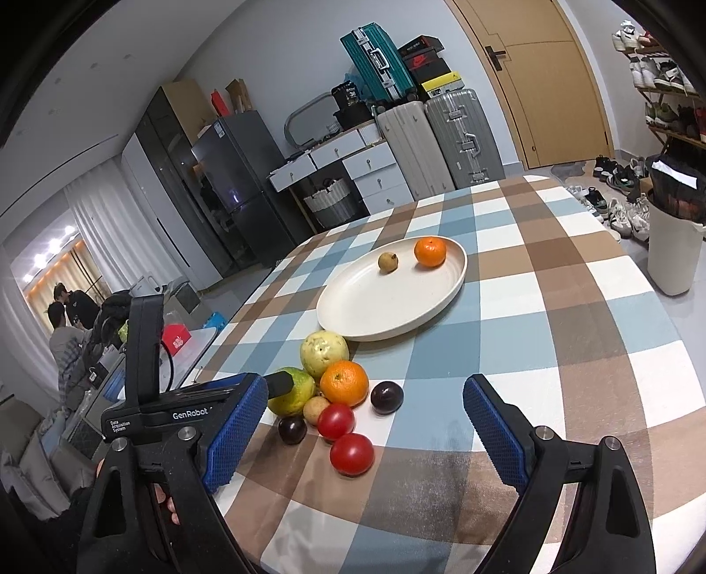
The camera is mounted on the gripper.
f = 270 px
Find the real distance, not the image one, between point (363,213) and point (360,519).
Approx. 235.0 centimeters
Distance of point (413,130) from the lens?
Approx. 156.1 centimeters
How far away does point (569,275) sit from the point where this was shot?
Approx. 23.1 centimeters
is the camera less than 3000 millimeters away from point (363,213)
Yes
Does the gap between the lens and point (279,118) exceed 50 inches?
Yes
